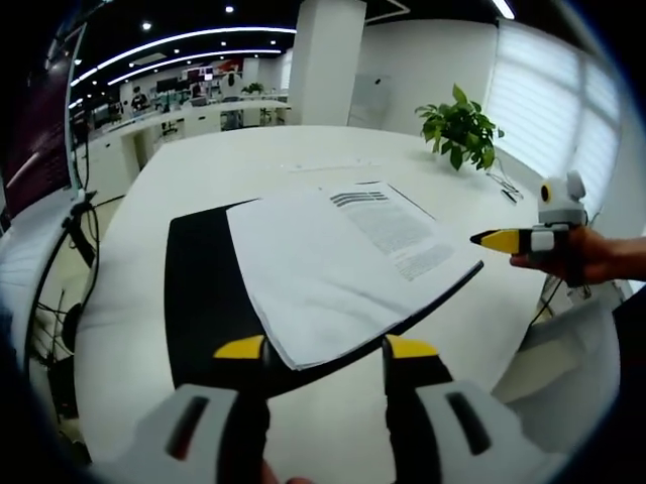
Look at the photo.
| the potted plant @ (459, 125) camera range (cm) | 65 |
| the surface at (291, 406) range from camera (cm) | 15 |
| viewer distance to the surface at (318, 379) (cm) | 17 |
